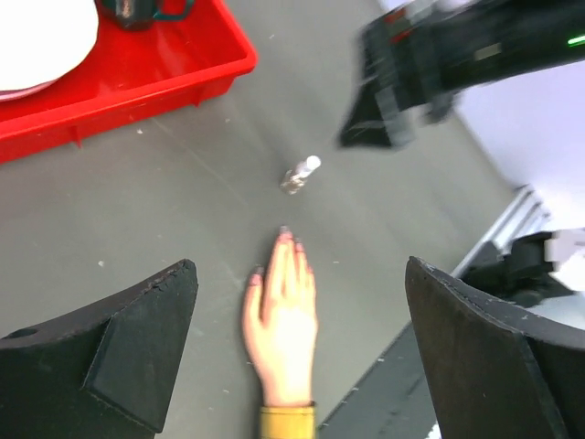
Measured from the fingertips, the small bottle near (295, 178) is 0.324 m away.
The axial distance from the jaws to the dark green mug near (132, 14) is 0.373 m.
Aligning the TCP with the dark green mug near (132, 14) requires a shift to the left.
